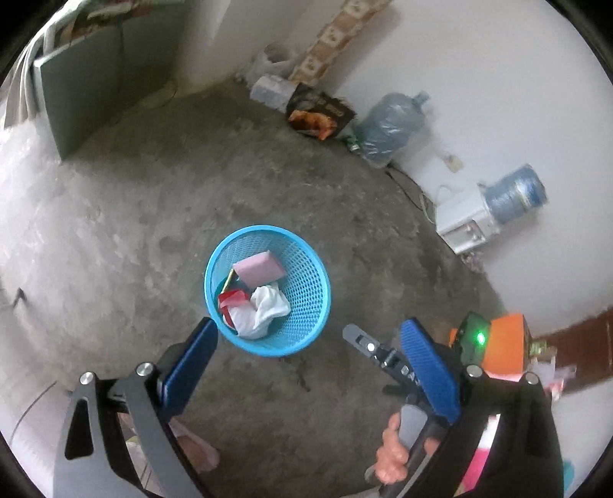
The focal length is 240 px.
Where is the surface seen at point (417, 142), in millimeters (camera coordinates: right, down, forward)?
(655, -675, 1149)

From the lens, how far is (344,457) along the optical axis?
1.809 ft

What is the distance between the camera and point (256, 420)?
498 millimetres

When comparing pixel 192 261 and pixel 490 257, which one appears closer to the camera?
pixel 192 261

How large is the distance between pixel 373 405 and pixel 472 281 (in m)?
1.242

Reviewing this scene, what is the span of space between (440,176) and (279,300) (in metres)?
1.300

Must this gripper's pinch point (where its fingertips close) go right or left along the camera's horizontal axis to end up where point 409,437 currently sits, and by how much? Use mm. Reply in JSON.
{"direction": "right", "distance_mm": 85}

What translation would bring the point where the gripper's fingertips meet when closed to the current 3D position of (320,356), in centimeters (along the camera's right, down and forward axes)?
(4.3, 25.9, 51.9)

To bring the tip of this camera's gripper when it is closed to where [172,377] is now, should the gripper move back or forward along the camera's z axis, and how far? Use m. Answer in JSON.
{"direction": "back", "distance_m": 0.063}

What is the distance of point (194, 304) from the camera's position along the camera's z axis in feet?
1.758

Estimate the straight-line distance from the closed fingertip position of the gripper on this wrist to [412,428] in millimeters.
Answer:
134

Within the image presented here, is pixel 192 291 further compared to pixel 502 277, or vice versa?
pixel 502 277

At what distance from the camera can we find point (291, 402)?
55.9 centimetres

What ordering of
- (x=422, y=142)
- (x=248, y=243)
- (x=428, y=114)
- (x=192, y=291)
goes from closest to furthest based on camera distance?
1. (x=248, y=243)
2. (x=192, y=291)
3. (x=428, y=114)
4. (x=422, y=142)

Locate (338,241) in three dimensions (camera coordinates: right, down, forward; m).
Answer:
(0.120, -0.058, 0.840)

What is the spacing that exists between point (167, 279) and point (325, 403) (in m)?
0.567

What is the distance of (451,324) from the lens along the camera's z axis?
105.0 centimetres

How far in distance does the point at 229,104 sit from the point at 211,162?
14.75 inches

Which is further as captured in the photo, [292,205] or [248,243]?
[292,205]

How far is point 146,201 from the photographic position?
547 millimetres

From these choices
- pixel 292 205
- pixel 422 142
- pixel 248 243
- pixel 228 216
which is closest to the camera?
pixel 248 243

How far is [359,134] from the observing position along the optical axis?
1.088m

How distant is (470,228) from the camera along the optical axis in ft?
3.740

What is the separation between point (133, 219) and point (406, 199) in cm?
127.2

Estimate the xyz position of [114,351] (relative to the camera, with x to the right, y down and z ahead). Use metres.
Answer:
(-0.458, 0.225, 0.389)

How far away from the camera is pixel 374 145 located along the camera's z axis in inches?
42.23

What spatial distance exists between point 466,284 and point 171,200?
1.664 metres
